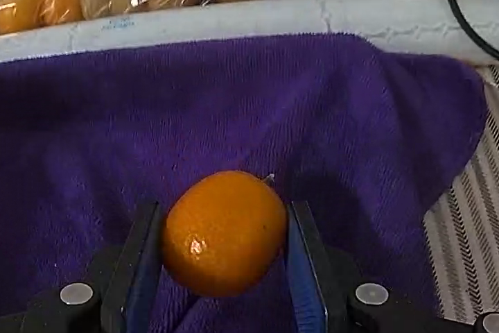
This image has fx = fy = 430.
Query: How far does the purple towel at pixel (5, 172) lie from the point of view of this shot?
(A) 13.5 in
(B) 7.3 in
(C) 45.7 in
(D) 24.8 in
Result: (B)
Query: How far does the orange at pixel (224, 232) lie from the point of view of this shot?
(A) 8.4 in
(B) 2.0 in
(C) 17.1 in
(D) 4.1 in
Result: (D)
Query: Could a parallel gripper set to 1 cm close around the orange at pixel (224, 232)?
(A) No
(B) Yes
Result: (A)
